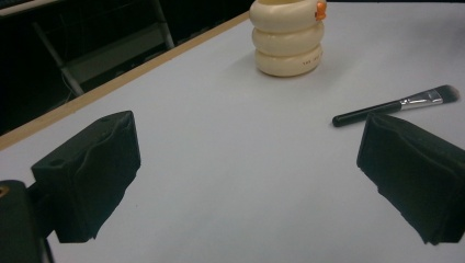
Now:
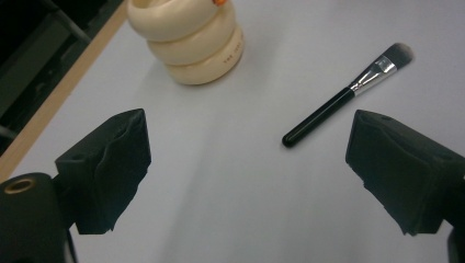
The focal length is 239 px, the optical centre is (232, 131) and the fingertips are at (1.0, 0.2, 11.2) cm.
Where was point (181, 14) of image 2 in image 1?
[288, 16]
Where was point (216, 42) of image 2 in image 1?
[302, 47]
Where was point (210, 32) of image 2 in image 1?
[301, 37]
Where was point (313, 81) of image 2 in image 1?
[369, 94]
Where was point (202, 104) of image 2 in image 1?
[273, 89]
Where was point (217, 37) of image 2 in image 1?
[304, 44]
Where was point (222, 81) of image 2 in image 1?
[294, 79]
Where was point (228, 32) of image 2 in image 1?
[313, 44]
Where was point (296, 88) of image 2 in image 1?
[354, 95]
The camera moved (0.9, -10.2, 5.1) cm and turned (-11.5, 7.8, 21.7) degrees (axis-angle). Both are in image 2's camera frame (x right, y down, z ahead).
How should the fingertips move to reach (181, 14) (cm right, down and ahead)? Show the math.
In image 1: (288, 16)
Lens distortion: small
Corrected for the turn = (288, 16) rotated by (11.5, -7.8, -21.7) degrees = (199, -56)
Disparity in y = -56 − 14 = -70 px
Pixels from centre = -56 − 131 = -187 px
Depth = (focal length × move down − pixels from centre × move ahead) ÷ disparity = (239 × (-10.2) − (-187) × 5.1) ÷ (-70) = (-2437.8 − (-953.7)) ÷ (-70) = -1484.1 ÷ (-70) = 21.2 cm
Right of the camera = (x − centre x) × depth ÷ focal length = (181 − 232) × 21.2 ÷ 239 = -4.5 cm
Down from the camera = (y − centre y) × depth ÷ focal length = (14 − 131) × 21.2 ÷ 239 = -10.4 cm
Offset = (right, down, depth) − fingertips = (-4.5, -10.4, 21.2) − (1.0, 0.2, 11.2) = (-5.5, -10.6, 10.0) cm
Between the fingers? no
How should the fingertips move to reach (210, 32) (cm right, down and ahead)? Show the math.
In image 1: (301, 37)
Lens distortion: small
Corrected for the turn = (301, 37) rotated by (11.5, -7.8, -21.7) degrees = (221, -36)
Disparity in y = -36 − 32 = -68 px
Pixels from centre = -36 − 131 = -167 px
Depth = (focal length × move down − pixels from centre × move ahead) ÷ disparity = (239 × (-10.2) − (-167) × 5.1) ÷ (-68) = (-2437.8 − (-851.7)) ÷ (-68) = -1586.1 ÷ (-68) = 23.3 cm
Right of the camera = (x − centre x) × depth ÷ focal length = (210 − 232) × 23.3 ÷ 239 = -2.1 cm
Down from the camera = (y − centre y) × depth ÷ focal length = (32 − 131) × 23.3 ÷ 239 = -9.7 cm
Offset = (right, down, depth) − fingertips = (-2.1, -9.7, 23.3) − (1.0, 0.2, 11.2) = (-3.1, -9.9, 12.1) cm
Between the fingers? no
